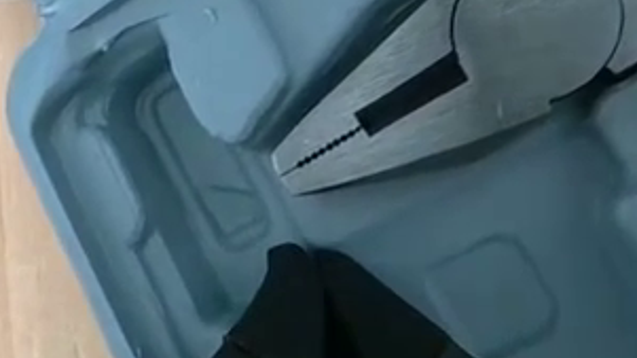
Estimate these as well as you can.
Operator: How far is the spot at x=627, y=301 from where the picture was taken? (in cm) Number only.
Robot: 9.8
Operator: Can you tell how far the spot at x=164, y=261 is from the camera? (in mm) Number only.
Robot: 107
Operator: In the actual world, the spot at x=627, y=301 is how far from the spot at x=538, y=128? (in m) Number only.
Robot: 0.027
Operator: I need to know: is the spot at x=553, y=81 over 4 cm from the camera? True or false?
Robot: True.
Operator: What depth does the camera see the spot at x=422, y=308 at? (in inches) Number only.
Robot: 4.2
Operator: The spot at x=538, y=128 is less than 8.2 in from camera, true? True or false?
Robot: True.
